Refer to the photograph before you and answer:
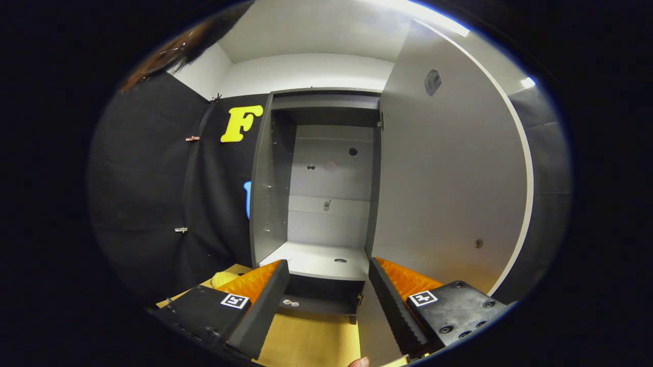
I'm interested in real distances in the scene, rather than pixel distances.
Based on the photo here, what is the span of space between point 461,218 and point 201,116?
4.391 feet

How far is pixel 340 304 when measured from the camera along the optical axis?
455 millimetres

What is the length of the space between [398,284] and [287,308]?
563mm

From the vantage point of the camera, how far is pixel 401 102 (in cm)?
23.7

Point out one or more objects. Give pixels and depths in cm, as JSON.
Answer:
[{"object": "door", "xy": [449, 183], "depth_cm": 12.3}, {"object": "open cabinet", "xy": [326, 204], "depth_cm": 69.3}]

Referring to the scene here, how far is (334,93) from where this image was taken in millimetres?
403

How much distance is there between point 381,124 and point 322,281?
2.236 feet

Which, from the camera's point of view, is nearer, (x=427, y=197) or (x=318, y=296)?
(x=427, y=197)

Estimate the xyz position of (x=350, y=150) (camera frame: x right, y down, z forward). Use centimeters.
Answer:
(10.1, -18.6, 69.2)

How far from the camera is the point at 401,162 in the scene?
0.257 meters

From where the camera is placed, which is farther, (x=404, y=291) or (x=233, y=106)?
(x=233, y=106)

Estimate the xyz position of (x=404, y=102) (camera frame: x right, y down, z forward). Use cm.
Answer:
(13.3, -16.7, 22.4)

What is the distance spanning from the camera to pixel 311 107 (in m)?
0.421

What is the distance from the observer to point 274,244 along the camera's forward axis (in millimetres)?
548

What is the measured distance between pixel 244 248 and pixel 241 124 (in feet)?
2.829

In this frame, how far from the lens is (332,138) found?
69.7 centimetres

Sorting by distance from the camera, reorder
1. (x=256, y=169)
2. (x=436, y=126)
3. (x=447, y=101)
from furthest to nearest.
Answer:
(x=256, y=169), (x=436, y=126), (x=447, y=101)

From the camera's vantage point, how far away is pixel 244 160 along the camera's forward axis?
0.825 meters
